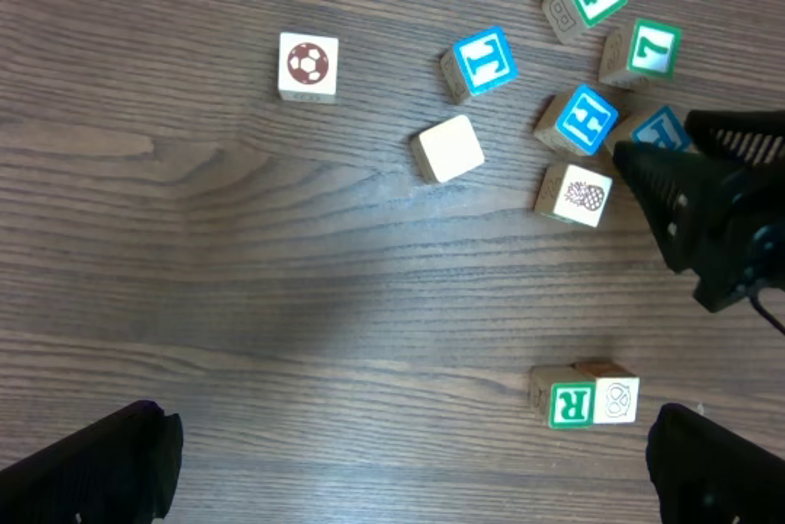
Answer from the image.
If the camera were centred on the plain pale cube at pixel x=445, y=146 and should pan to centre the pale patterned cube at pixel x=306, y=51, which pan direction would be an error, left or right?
Right
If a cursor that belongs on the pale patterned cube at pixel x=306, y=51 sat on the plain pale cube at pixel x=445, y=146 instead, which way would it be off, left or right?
Right
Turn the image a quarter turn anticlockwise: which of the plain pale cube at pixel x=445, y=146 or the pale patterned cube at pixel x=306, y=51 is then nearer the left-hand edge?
The pale patterned cube
